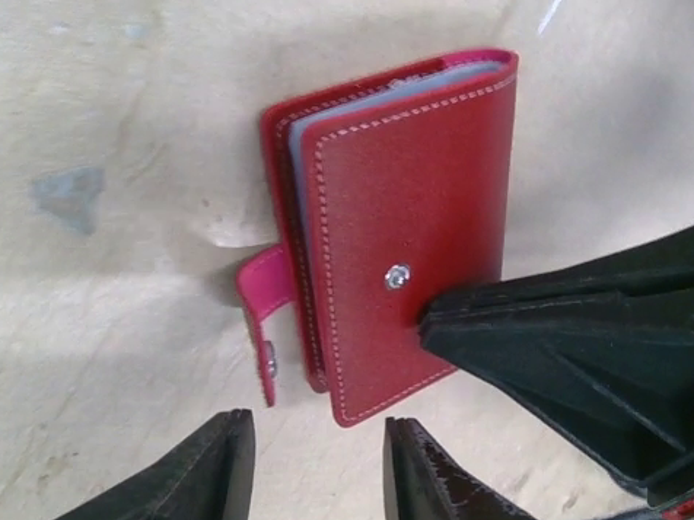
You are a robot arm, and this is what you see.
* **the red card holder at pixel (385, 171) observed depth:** 16 centimetres
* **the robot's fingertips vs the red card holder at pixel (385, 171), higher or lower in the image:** Lower
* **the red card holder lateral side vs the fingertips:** Right
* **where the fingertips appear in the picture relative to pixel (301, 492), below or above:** Above
